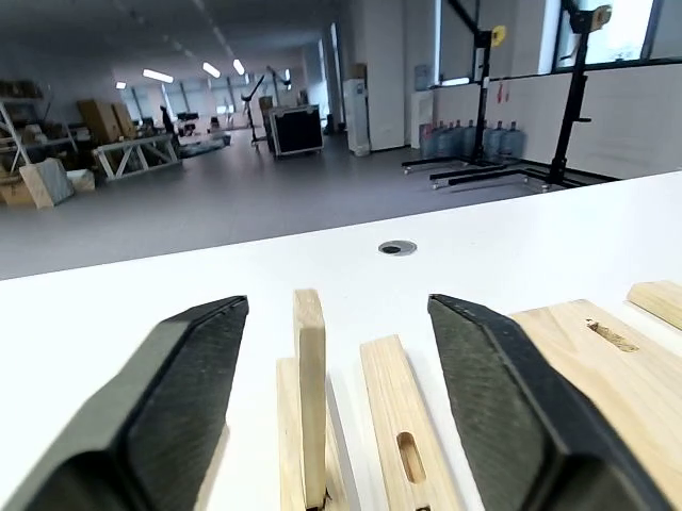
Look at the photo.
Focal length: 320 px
Operator: What depth does the camera see the spot at (52, 328) at?
Robot: Around 37.6 centimetres.
Operator: What depth does the camera see the spot at (421, 448) at?
Robot: Around 17.7 centimetres.
Operator: What depth does the camera see the spot at (52, 323) at?
Robot: Around 38.6 centimetres.
Operator: What depth does the camera see the spot at (116, 280) at?
Robot: Around 47.0 centimetres.
